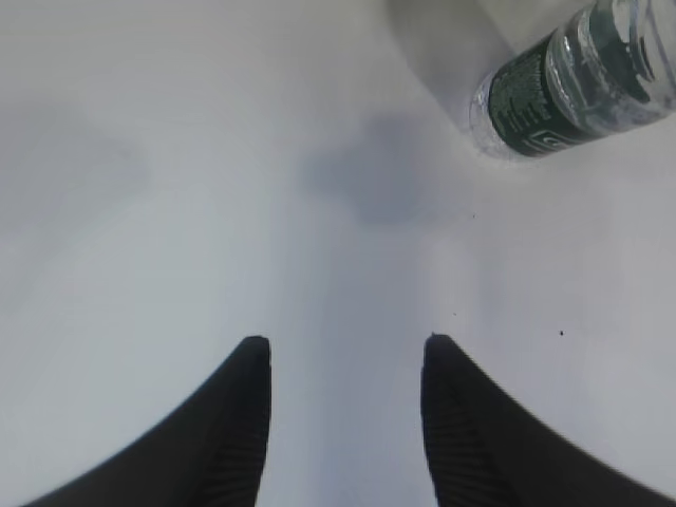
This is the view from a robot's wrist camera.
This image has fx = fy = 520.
Q1. Left or right: which way must the jaws travel to line up with the bottle @ (599, 78)?
A1. right

Q2. In the tool frame, where vertically is the bottle @ (599, 78) compared with the gripper's line of pointing?
A2. 2.2 inches up

Q3. How far is it, along the gripper's heading, from the fingertips to the bottle @ (599, 78)?
A3. 5.1 inches

